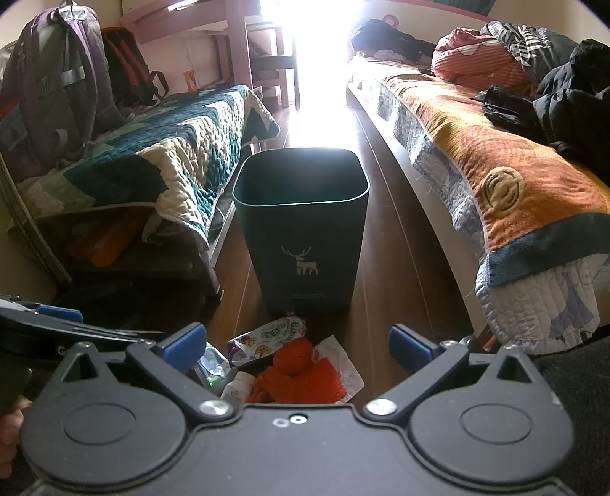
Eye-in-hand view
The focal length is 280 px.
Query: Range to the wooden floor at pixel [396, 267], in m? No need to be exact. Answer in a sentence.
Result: From where the picture was taken, the wooden floor at pixel [396, 267] is about 0.67 meters away.
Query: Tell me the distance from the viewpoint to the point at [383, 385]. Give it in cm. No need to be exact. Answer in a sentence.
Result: Along the camera's viewing axis, the point at [383, 385] is 46 centimeters out.
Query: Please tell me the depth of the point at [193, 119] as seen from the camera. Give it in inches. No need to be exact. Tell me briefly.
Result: The point at [193, 119] sits 19 inches from the camera.
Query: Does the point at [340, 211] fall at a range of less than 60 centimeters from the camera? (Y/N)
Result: Y
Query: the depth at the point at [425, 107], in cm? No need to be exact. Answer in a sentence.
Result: The point at [425, 107] appears at a camera distance of 50 centimeters.
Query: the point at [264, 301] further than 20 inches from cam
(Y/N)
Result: Y
